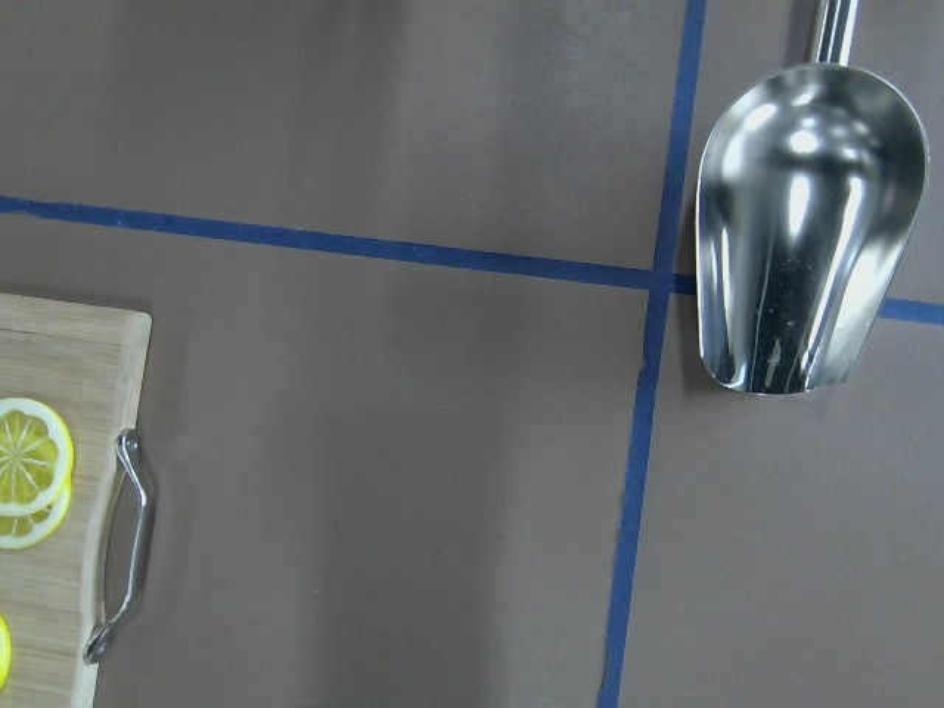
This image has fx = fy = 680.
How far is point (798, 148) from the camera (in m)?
0.303
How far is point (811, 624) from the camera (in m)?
0.326
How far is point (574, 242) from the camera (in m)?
0.345
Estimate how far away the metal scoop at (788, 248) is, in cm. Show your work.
Physical size ≈ 15.1 cm
Edge pixels: (745, 389), (848, 60)
Apparent size = sqrt((848 - 745)^2 + (389 - 60)^2) = 345 px
Distance = focal length * physical size / apparent size = 680 * 15.1 / 345 = 29.8 cm
